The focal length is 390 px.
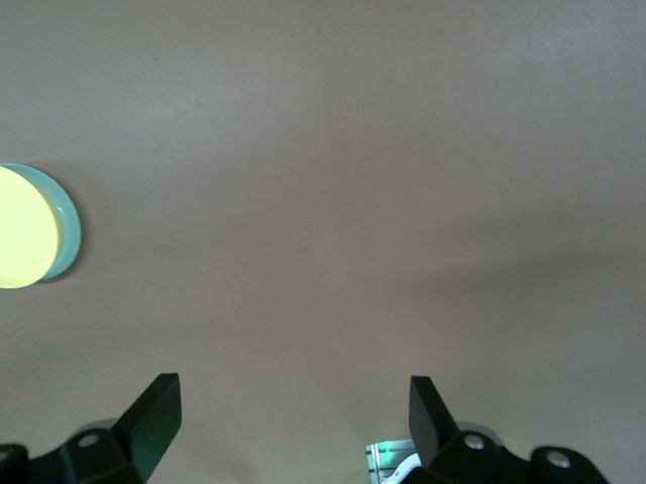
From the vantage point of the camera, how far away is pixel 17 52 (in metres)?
0.535

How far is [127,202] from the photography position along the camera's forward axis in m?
0.574

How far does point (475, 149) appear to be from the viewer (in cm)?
52.3

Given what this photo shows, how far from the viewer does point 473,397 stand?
609 mm

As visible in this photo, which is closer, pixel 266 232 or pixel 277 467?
pixel 266 232

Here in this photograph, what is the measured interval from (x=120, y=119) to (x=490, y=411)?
0.708 metres

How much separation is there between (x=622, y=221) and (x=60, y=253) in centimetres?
78.9

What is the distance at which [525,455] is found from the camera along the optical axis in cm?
62.4

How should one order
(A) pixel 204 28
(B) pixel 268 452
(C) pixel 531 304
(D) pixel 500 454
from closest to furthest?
(D) pixel 500 454 < (A) pixel 204 28 < (C) pixel 531 304 < (B) pixel 268 452

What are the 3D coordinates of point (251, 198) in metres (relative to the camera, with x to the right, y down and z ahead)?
(-0.105, -0.065, 0.558)

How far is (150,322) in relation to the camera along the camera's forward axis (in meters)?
0.618

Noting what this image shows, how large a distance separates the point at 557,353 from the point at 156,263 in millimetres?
621

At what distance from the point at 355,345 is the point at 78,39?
0.584m

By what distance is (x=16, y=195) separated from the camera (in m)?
0.531

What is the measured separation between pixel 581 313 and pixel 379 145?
0.383 meters

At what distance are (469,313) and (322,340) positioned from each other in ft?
0.738

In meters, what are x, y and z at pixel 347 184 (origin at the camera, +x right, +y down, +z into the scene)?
(0.031, -0.083, 0.545)

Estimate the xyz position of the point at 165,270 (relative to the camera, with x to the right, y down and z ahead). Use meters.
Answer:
(-0.246, 0.042, 0.596)

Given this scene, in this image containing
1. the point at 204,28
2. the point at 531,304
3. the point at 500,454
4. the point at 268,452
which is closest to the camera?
the point at 500,454

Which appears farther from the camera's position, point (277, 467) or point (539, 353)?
point (277, 467)

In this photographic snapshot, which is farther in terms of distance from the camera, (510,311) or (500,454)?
(510,311)

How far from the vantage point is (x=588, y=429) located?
608mm

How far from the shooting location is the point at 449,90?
508mm
